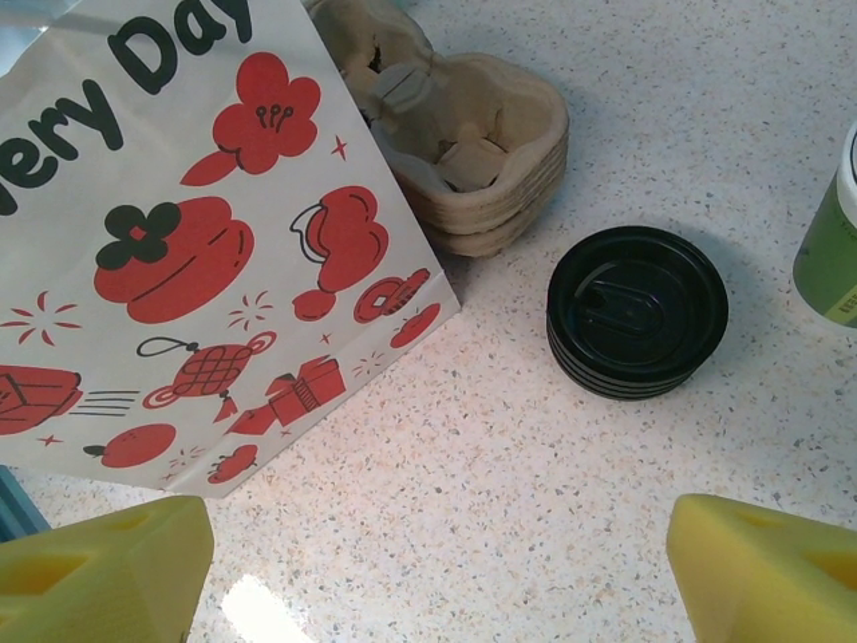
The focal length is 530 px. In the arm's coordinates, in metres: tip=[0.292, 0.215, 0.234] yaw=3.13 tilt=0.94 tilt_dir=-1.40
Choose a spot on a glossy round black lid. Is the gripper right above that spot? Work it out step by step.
Glossy round black lid: at (638, 304)
Spot straight below the gripper: (537, 562)
Error right in the image ~ 0.071 m
Error up in the image ~ 0.128 m
Image right, in the arm's axes = (cos(yaw), sin(yaw)) = (cos(3.13), sin(3.13)) = (-1.000, 0.012)
Image up, in the arm's axes = (-sin(yaw), cos(yaw)) = (-0.012, -1.000)
Move = error right * image right + error up * image up = 0.071 * (-1.000, 0.012) + 0.128 * (-0.012, -1.000) = (-0.073, -0.127) m
New position = tip + move = (0.292, 0.215) + (-0.073, -0.127) = (0.219, 0.088) m
Distance to move = sqrt((-0.073)**2 + (-0.127)**2) = 0.146 m
Lined up (within 0.02 m)? 0.146 >= 0.02, so no
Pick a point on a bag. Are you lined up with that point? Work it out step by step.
Bag: at (218, 261)
Spot straight below the gripper: (537, 562)
Error right in the image ~ -0.100 m
Error up in the image ~ 0.104 m
Image right, in the arm's axes = (cos(yaw), sin(yaw)) = (cos(3.13), sin(3.13)) = (-1.000, 0.012)
Image up, in the arm's axes = (-sin(yaw), cos(yaw)) = (-0.012, -1.000)
Move = error right * image right + error up * image up = -0.100 * (-1.000, 0.012) + 0.104 * (-0.012, -1.000) = (0.099, -0.105) m
New position = tip + move = (0.292, 0.215) + (0.099, -0.105) = (0.391, 0.110) m
Distance to move = sqrt(0.099**2 + (-0.105)**2) = 0.144 m
Lined up (within 0.02 m)? 0.144 >= 0.02, so no
